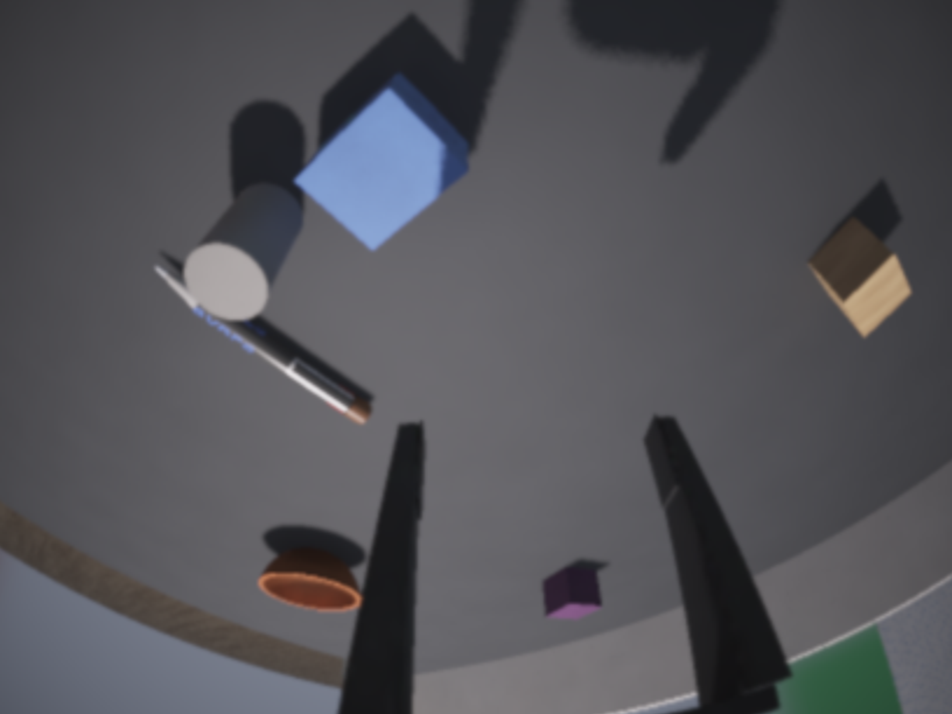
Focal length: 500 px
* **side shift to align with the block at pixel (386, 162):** left: 0.042 m
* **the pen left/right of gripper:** left
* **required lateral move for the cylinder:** left
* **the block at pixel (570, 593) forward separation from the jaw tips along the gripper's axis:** 0.047 m
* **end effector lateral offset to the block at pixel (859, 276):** right: 0.143 m
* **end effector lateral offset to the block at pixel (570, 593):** right: 0.066 m
